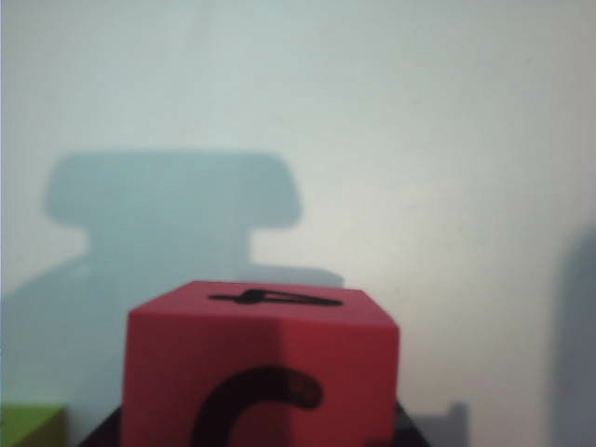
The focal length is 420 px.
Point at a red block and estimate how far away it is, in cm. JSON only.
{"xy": [235, 367], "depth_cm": 7.9}
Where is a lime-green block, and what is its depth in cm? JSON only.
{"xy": [30, 426], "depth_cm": 13.4}
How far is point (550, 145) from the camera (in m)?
0.14
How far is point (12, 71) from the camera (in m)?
0.14
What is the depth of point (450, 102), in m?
0.14
